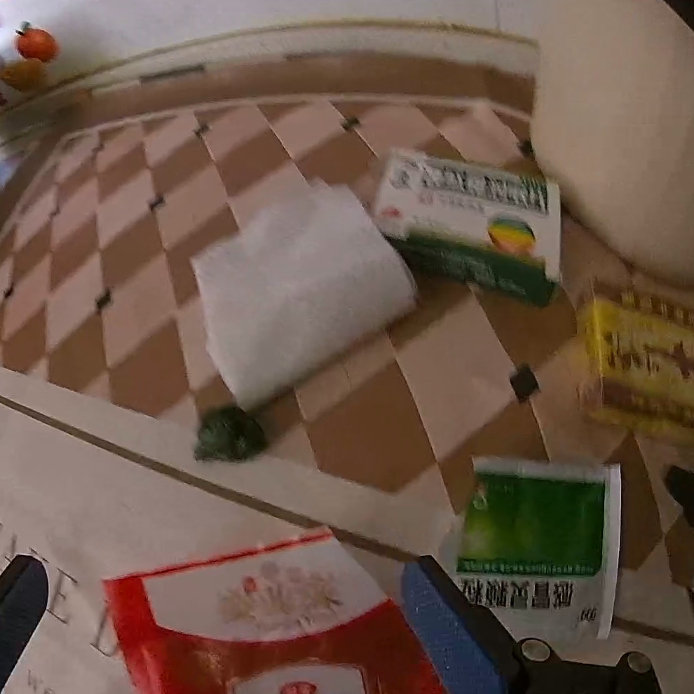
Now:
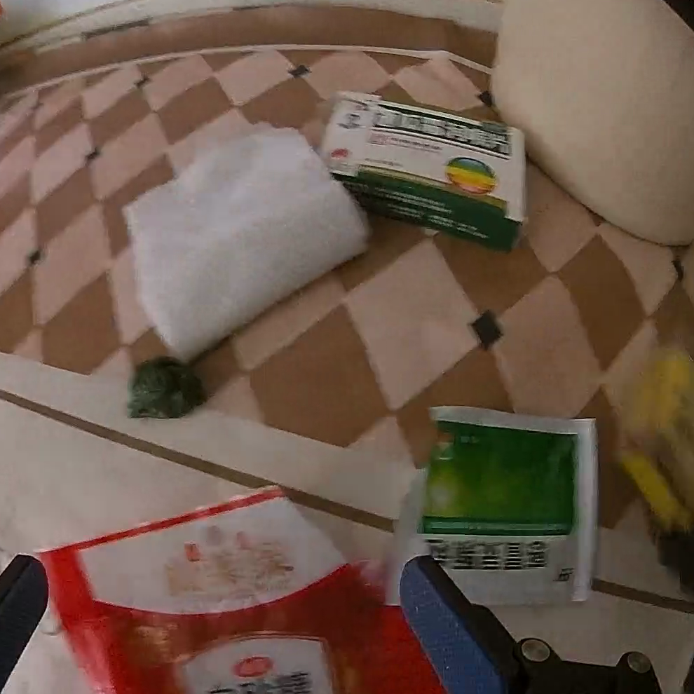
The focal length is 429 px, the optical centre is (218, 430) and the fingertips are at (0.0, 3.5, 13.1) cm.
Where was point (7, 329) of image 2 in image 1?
[76, 368]
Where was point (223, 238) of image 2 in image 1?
[285, 296]
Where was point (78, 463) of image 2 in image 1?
[145, 499]
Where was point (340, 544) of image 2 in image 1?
[383, 582]
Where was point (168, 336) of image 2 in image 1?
[233, 386]
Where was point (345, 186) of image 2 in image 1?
[396, 248]
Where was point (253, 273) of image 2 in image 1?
[312, 330]
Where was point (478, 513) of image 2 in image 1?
[510, 555]
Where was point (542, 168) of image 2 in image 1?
[577, 218]
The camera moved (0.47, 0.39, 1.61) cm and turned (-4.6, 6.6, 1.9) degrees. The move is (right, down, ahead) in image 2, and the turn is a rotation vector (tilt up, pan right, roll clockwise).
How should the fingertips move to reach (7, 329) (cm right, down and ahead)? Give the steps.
Match in image 1: (76, 368)
Lens distortion: too large to triangulate
Depth by eye ≈ 21.7 cm
Right of the camera ≈ -11.9 cm
Down from the camera ≈ -5.7 cm
From the fingertips = (right, down, depth) - fingertips = (-11.9, -5.7, 21.7) - (0.0, 3.5, 13.1) = (-11.9, -9.2, 8.6) cm
Between the fingers? no
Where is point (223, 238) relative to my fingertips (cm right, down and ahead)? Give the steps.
Match in image 1: (285, 296)
Lens distortion: too large to triangulate
Depth by eye ≈ 16.4 cm
Right of the camera ≈ 0.2 cm
Down from the camera ≈ -7.9 cm
From the fingertips = (right, down, depth) - fingertips = (0.2, -7.9, 16.4) - (0.0, 3.5, 13.1) = (0.2, -11.4, 3.3) cm
Between the fingers? no
